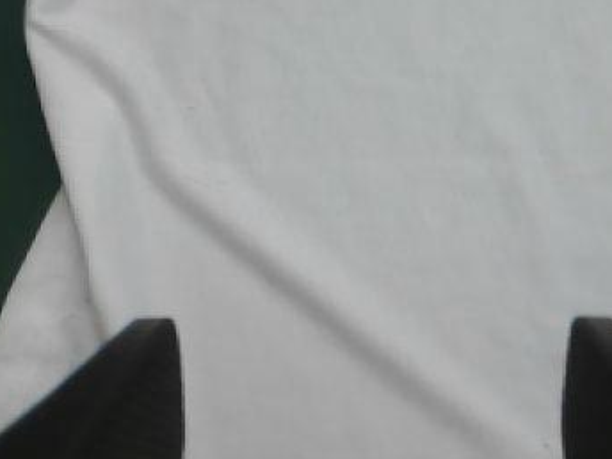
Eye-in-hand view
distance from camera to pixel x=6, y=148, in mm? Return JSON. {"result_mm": 381}
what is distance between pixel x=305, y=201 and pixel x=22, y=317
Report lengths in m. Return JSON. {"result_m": 0.118}
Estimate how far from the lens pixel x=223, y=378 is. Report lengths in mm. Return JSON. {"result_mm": 350}
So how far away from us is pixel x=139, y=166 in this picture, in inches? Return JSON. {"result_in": 14.7}
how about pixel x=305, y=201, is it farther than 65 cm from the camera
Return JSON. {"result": false}
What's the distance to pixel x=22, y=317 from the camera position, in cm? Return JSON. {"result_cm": 35.7}
